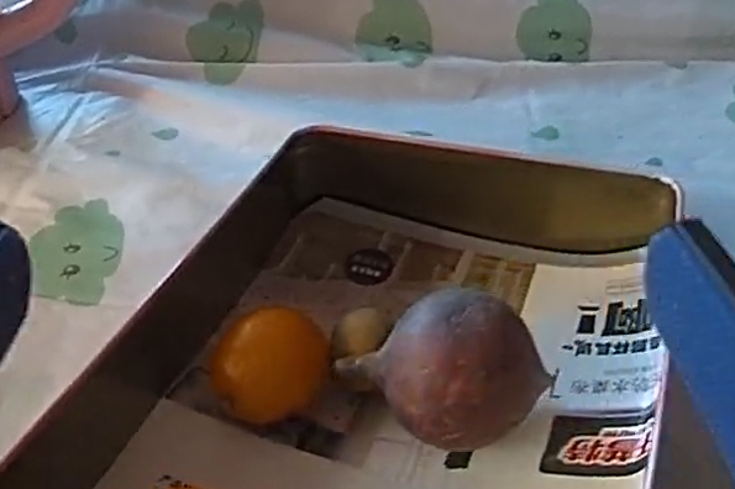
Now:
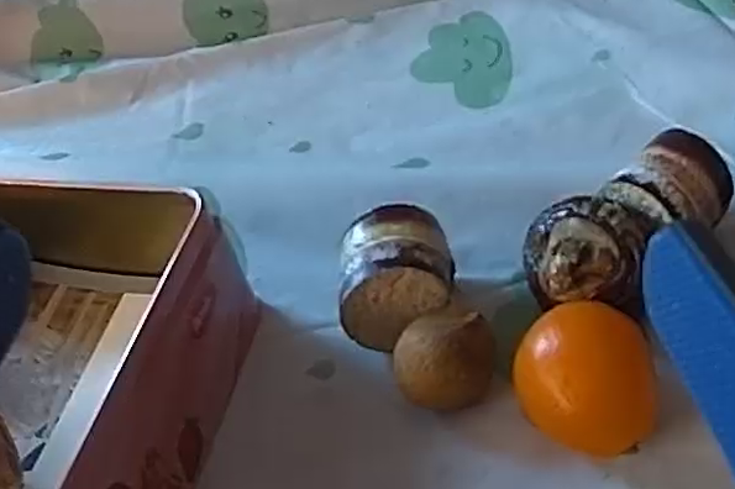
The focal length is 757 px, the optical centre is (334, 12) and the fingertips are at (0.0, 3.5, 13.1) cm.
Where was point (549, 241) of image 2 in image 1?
out of view
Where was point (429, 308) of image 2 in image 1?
out of view
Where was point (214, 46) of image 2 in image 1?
[546, 62]
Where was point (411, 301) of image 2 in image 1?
out of view
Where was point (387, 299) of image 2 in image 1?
out of view
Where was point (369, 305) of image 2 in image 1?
out of view
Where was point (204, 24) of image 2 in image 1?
[534, 40]
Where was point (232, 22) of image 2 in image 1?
[559, 44]
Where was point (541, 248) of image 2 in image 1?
out of view
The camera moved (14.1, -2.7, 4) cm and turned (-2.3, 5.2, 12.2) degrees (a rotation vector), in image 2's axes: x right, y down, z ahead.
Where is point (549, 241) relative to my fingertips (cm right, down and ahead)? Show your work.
In image 1: out of view, so can't triangulate
Depth by eye ≈ 19.4 cm
Right of the camera ≈ 5.9 cm
Down from the camera ≈ 6.2 cm
Offset = (right, down, depth) − fingertips = (5.9, 6.2, 19.4) − (0.0, 3.5, 13.1) = (5.9, 2.7, 6.3) cm
Between the fingers? no
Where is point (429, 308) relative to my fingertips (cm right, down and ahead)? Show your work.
In image 1: out of view, so can't triangulate
Depth by eye ≈ 19.3 cm
Right of the camera ≈ 2.6 cm
Down from the camera ≈ 8.0 cm
Offset = (right, down, depth) − fingertips = (2.6, 8.0, 19.3) − (0.0, 3.5, 13.1) = (2.6, 4.5, 6.2) cm
Between the fingers? no
